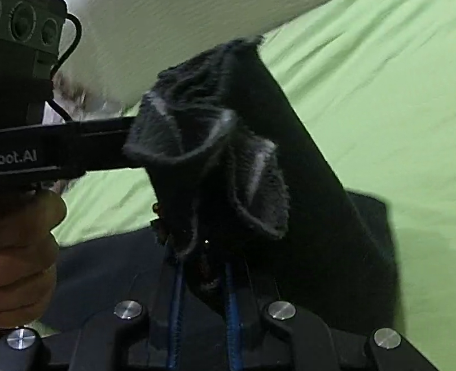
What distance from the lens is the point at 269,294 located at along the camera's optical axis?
95mm

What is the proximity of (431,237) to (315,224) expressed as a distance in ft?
0.326

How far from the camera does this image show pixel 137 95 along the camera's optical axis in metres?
0.783

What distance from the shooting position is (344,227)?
128 millimetres

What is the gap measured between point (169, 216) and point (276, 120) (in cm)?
4.4

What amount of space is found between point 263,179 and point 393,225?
0.136 metres

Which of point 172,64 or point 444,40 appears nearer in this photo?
point 444,40

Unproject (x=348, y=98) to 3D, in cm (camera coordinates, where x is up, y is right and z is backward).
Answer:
(8.4, 12.1, -32.2)

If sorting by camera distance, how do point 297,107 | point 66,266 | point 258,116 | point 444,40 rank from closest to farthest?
point 258,116 < point 444,40 < point 297,107 < point 66,266

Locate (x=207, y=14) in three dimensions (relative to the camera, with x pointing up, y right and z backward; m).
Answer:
(0.322, -0.036, -0.599)

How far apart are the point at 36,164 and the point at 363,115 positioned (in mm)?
266

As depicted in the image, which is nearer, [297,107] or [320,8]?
[297,107]

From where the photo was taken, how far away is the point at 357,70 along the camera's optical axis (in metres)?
0.345

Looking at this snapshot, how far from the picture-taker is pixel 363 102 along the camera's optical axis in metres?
0.303

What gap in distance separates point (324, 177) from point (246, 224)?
3.8cm

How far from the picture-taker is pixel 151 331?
0.079 m

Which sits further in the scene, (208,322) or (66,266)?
(66,266)

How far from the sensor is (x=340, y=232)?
0.128 m

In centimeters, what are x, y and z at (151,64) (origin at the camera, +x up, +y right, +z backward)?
(26.3, -16.7, -71.0)

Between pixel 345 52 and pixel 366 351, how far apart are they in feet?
1.269

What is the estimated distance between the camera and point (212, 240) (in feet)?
0.345

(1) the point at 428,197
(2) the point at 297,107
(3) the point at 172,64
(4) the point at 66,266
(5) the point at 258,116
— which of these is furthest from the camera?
(3) the point at 172,64

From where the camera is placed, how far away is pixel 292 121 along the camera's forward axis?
0.111m
